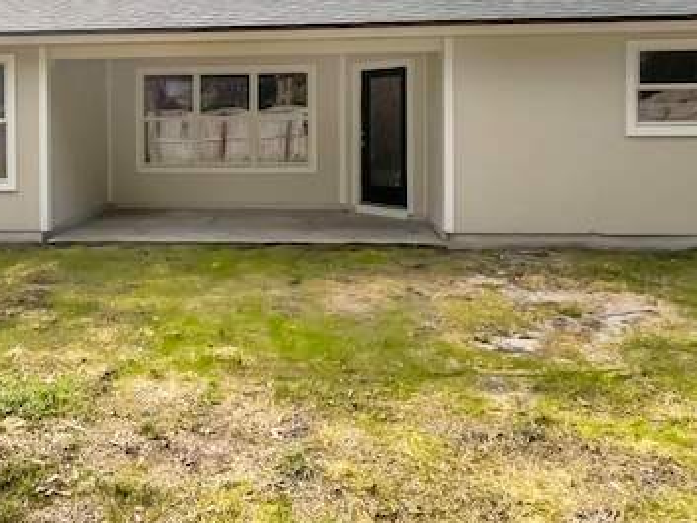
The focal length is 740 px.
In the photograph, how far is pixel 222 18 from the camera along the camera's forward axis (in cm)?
813

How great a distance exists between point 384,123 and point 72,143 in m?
4.52

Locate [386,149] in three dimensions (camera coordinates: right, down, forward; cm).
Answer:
(54, -169, 1109)

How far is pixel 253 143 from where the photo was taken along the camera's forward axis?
459 inches

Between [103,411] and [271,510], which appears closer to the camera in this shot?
[271,510]

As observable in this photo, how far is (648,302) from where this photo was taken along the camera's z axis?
6418mm

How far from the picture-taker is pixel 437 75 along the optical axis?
956 cm

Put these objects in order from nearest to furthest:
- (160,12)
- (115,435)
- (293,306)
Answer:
(115,435), (293,306), (160,12)

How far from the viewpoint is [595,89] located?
8.48m

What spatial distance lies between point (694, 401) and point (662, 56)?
5.49 metres

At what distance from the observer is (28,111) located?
8.38 m

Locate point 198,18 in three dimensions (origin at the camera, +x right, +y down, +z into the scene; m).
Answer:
(-1.72, -2.79, 8.16)

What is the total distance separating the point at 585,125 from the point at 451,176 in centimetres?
158

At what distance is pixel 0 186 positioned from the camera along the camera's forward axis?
8.51 metres

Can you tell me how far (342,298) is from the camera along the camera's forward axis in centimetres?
635

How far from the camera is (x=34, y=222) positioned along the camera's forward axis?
8584 mm

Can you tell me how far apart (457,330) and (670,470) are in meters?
2.22

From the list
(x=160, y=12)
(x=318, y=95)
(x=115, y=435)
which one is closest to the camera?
(x=115, y=435)

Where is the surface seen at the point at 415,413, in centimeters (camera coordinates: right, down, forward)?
(33, 76, 393)

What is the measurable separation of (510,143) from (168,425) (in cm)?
599

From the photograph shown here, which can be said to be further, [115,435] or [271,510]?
[115,435]

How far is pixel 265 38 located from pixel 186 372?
4.89 meters

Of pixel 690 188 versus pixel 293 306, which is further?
pixel 690 188
